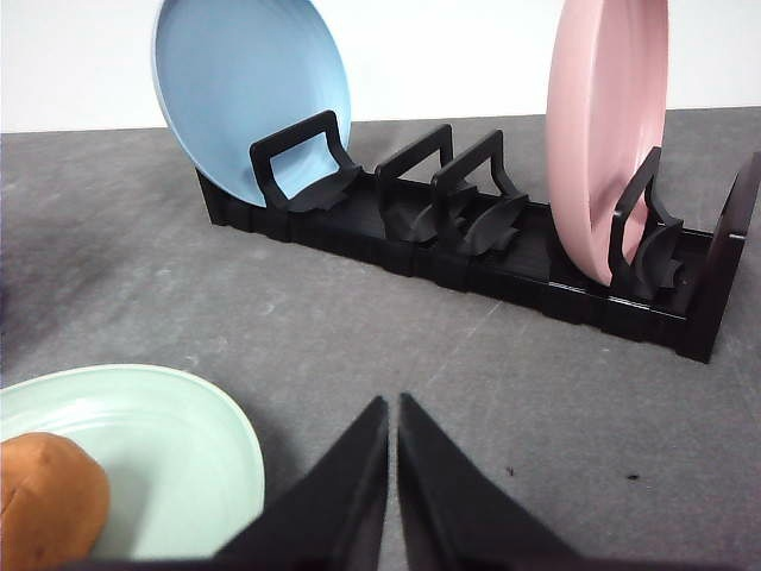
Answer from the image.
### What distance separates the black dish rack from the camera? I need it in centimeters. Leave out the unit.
42.4

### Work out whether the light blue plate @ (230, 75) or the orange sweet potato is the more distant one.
light blue plate

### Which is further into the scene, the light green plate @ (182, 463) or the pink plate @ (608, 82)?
pink plate

